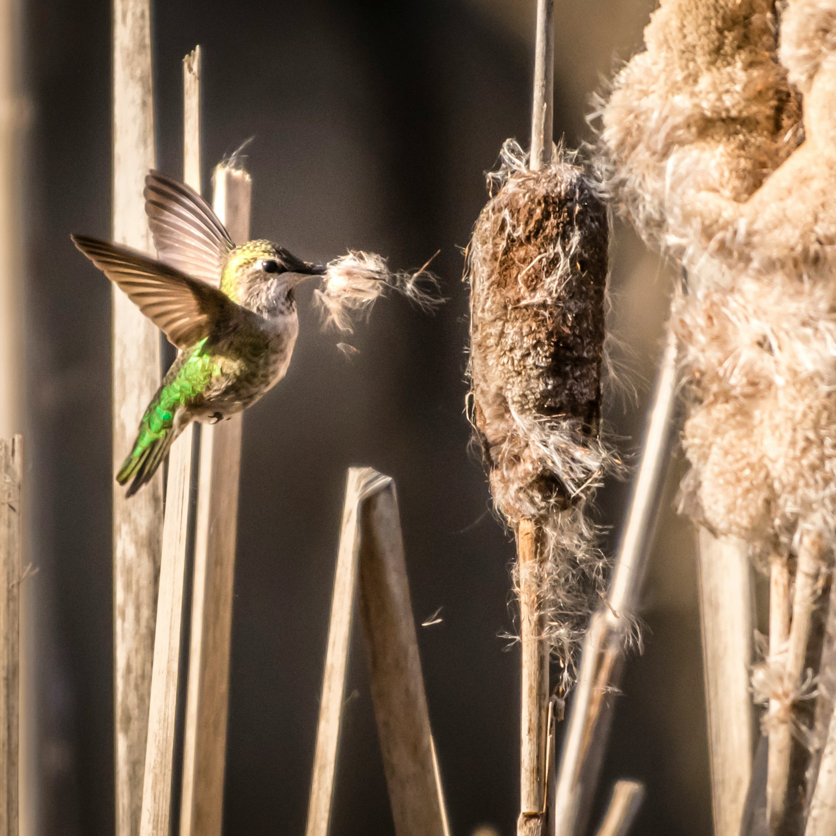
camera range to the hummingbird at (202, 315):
26 centimetres.
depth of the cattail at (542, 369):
22 centimetres.
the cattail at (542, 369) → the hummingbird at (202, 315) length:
11 centimetres.
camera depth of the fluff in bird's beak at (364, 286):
28 centimetres.
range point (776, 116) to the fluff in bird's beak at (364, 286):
13 centimetres.
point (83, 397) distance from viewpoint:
33 centimetres.
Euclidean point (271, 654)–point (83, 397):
12 centimetres.
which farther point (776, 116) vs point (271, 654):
Point (271, 654).
